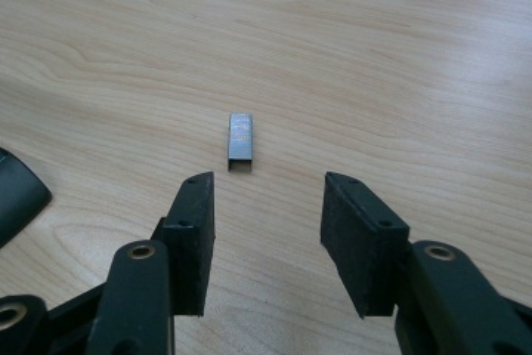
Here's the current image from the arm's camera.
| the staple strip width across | 13 millimetres. |
